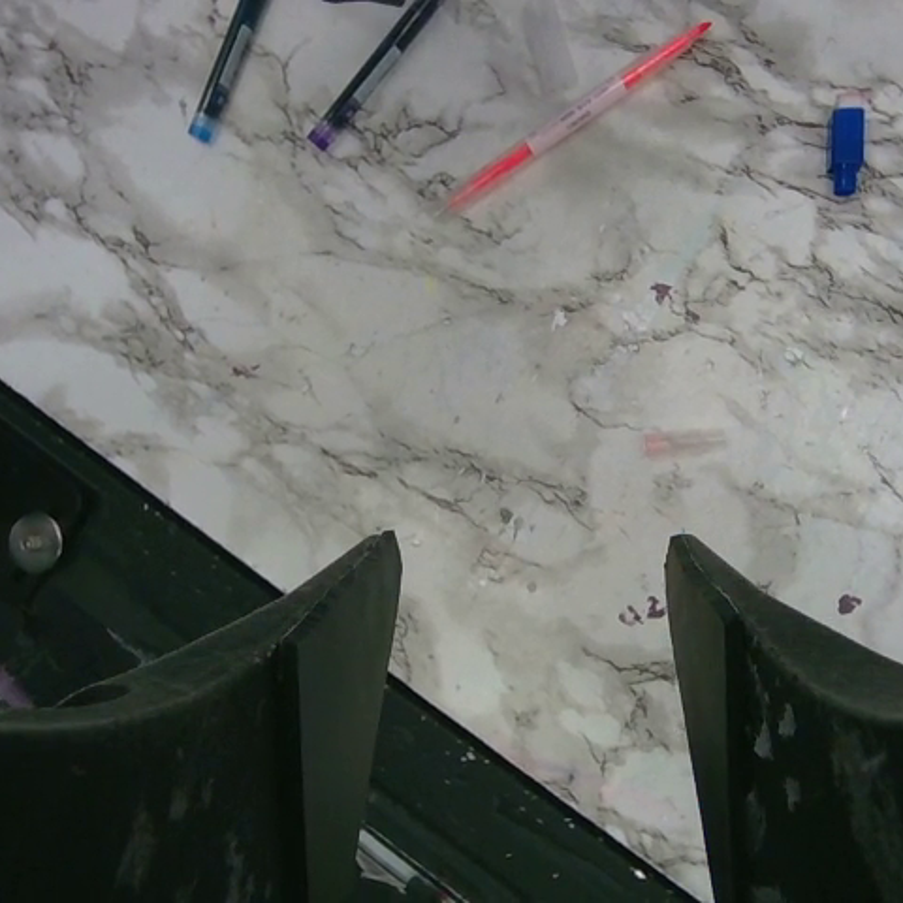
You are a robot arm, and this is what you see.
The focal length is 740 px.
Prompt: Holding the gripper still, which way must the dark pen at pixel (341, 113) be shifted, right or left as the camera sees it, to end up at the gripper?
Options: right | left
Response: right

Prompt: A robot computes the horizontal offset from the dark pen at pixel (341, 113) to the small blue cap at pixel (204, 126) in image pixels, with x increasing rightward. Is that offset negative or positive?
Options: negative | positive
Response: negative

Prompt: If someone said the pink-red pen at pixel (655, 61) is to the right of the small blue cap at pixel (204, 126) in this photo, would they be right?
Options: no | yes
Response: yes

